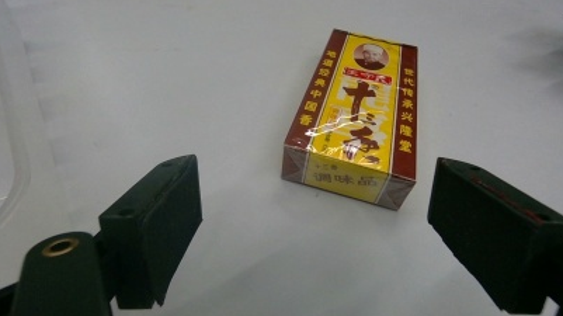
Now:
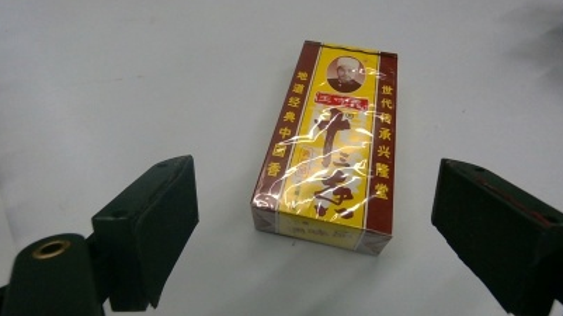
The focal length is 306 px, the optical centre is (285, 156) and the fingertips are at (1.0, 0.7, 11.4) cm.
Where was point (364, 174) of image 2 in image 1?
[389, 132]
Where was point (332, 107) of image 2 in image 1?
[358, 79]
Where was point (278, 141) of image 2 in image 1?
[310, 99]
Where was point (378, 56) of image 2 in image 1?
[400, 47]
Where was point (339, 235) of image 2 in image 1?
[364, 182]
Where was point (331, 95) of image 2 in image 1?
[358, 70]
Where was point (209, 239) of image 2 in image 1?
[237, 184]
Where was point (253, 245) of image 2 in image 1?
[278, 192]
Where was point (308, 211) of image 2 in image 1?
[337, 154]
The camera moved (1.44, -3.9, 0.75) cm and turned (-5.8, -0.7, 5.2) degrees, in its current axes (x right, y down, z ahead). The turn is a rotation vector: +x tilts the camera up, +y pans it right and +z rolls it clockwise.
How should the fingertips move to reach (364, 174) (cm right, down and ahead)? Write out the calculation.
In image 1: (389, 132)
Lens distortion: small
Without the rotation = (389, 132) rotated by (5.8, 0.7, -5.2) degrees = (391, 91)
Disparity in y = 91 - 174 = -83 px
Pixels from centre = 91 - 156 = -65 px
Depth = (focal length * move down - pixels from centre * move ahead) / disparity = (306 * (-3.9) - (-65) * 0.75) / (-83) = (-1193.4 - (-48.75)) / (-83) = -1144.65 / (-83) = 13.8 cm
Right of the camera = (x - centre x) * depth / focal length = (364 - 285) * 13.8 / 306 = 3.6 cm
Down from the camera = (y - centre y) * depth / focal length = (174 - 156) * 13.8 / 306 = 0.8 cm
Offset = (right, down, depth) - fingertips = (3.6, 0.8, 13.8) - (1.0, 0.7, 11.4) = (2.6, 0.1, 2.4) cm
Is that point where the fingertips would close? no
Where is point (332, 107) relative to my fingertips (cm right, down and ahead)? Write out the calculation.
In image 1: (358, 79)
Lens distortion: small
Without the rotation = (358, 79) rotated by (5.8, 0.7, -5.2) degrees = (355, 38)
Disparity in y = 38 - 107 = -69 px
Pixels from centre = 38 - 156 = -118 px
Depth = (focal length * move down - pixels from centre * move ahead) / disparity = (306 * (-3.9) - (-118) * 0.75) / (-69) = (-1193.4 - (-88.5)) / (-69) = -1104.9 / (-69) = 16.0 cm
Right of the camera = (x - centre x) * depth / focal length = (332 - 285) * 16.0 / 306 = 2.5 cm
Down from the camera = (y - centre y) * depth / focal length = (107 - 156) * 16.0 / 306 = -2.6 cm
Offset = (right, down, depth) - fingertips = (2.5, -2.6, 16.0) - (1.0, 0.7, 11.4) = (1.5, -3.3, 4.6) cm
Is that point where the fingertips would close? no
